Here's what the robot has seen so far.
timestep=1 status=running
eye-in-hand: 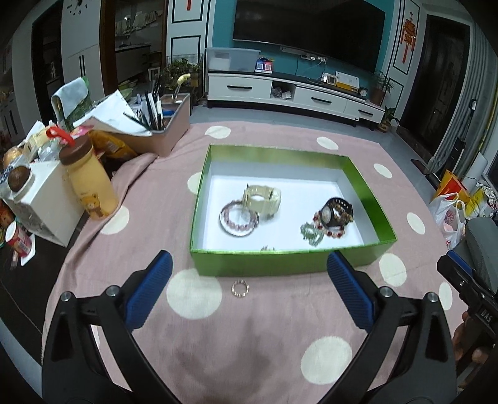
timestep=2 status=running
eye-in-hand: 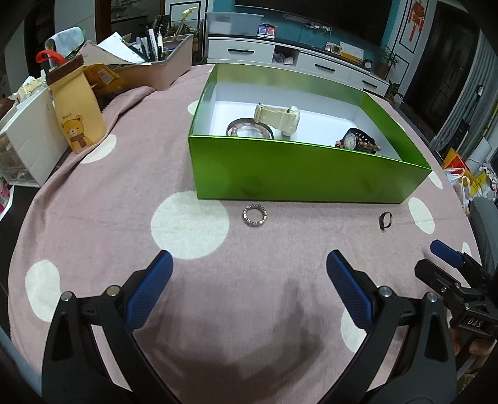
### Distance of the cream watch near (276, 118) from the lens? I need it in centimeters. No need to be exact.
22

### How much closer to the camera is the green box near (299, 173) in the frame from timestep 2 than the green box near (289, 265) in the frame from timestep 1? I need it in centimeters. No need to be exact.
6

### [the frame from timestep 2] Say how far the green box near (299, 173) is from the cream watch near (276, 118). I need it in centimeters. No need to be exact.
10

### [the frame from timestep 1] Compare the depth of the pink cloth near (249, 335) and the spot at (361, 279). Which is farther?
pink cloth near (249, 335)

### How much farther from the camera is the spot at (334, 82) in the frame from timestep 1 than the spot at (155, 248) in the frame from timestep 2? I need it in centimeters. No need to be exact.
159

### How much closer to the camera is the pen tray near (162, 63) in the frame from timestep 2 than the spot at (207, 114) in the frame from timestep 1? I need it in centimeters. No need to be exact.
138

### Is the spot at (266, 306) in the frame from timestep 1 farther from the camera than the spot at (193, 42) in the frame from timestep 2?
No

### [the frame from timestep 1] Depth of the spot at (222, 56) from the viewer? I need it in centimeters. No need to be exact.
138

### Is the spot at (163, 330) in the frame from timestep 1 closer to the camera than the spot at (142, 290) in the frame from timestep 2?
No

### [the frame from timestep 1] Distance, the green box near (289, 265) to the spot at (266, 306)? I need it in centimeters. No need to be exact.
6

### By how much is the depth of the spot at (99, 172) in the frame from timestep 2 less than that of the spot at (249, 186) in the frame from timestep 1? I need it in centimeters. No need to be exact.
15

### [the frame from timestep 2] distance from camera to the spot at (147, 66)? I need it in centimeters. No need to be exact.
26

